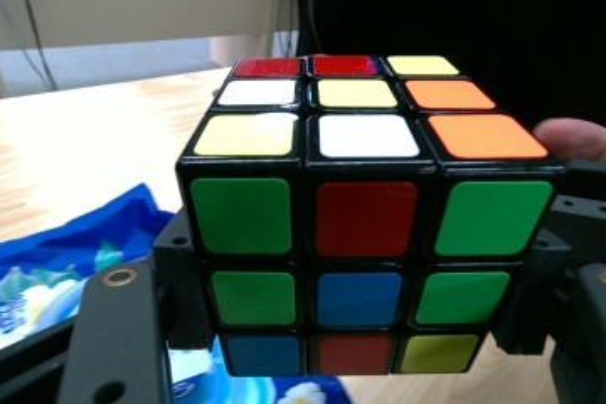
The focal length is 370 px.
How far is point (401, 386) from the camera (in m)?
0.205
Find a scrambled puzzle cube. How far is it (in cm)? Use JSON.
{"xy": [362, 221], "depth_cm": 6.4}
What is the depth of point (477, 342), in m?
0.081
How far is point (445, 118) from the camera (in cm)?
6.9
